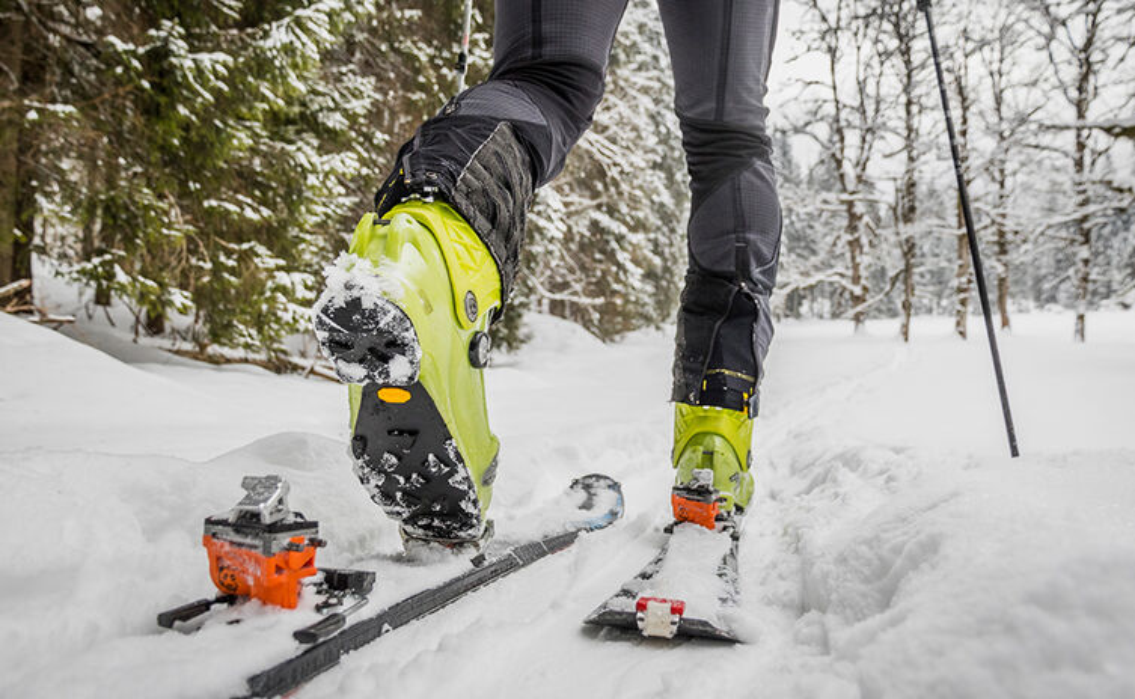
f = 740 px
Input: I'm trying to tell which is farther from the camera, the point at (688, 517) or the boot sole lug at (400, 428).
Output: Looks like the point at (688, 517).
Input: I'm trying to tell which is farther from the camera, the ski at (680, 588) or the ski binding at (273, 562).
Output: Looks like the ski.
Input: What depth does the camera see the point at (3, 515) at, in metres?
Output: Looks like 0.633 metres.
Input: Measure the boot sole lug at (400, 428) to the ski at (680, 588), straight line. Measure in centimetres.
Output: About 29.6 centimetres, straight-line.
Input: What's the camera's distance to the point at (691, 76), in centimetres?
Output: Close to 94.8 centimetres.
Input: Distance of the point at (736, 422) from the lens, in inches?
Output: Somewhere near 38.5 inches.
